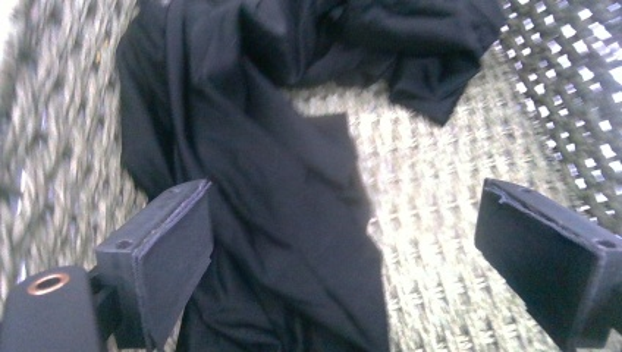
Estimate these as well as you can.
depth of the spot at pixel column 60, row 225
(in centimeters) Digits only.
=> 9.8
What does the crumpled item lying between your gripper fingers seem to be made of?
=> Soft fabric
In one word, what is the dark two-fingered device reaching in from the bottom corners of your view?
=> Gripper
in the picture how much farther away the spot at pixel column 344, row 118 is than the spot at pixel column 137, row 170
(in centimeters) Digits only.
=> 6.8
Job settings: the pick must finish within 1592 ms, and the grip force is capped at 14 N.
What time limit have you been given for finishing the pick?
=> The pick must finish within 1592 ms.
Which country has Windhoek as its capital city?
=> Windhoek is the capital of Namibia.
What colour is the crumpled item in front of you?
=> It is black.
What's the camera depth reading for the spot at pixel column 150, row 16 (centimeters)? Digits only.
=> 15.5
